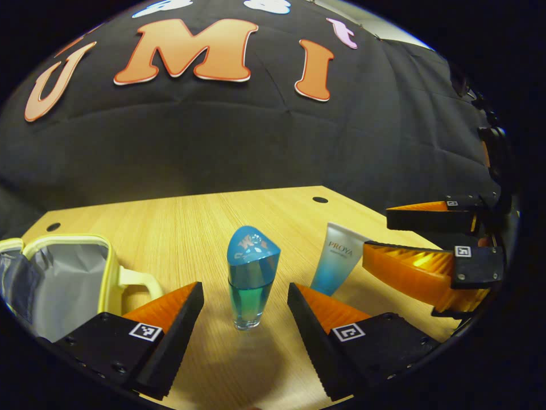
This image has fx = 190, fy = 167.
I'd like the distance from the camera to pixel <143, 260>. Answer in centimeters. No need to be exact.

24cm.

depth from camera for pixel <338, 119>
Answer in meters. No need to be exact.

0.61m.

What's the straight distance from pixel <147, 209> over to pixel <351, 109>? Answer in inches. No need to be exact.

33in.

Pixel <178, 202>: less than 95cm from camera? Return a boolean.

True

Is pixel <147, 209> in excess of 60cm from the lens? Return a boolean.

False

